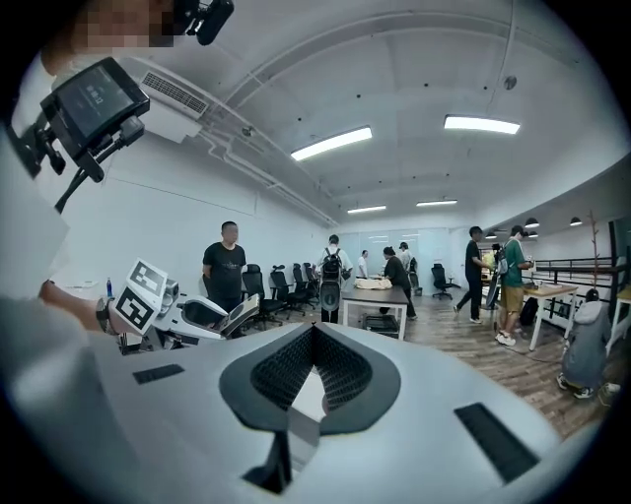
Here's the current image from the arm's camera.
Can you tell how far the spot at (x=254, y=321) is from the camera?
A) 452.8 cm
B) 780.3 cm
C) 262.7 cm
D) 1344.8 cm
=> C
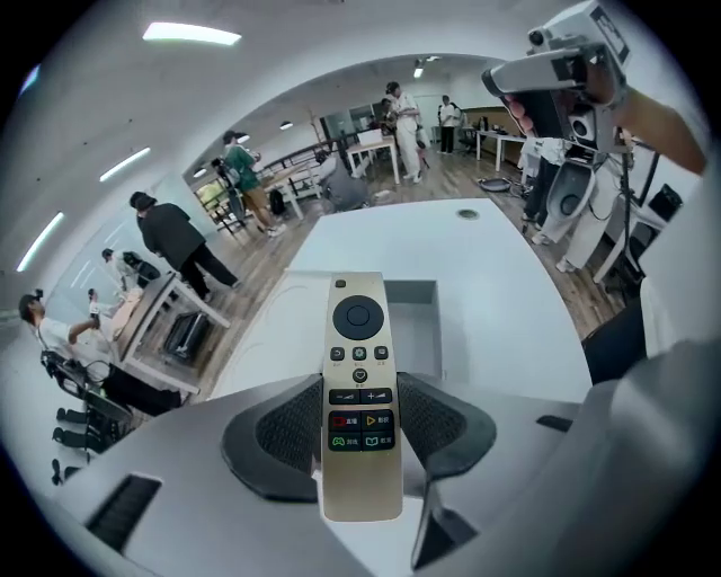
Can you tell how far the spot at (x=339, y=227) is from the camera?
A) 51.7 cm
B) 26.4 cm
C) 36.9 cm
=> A
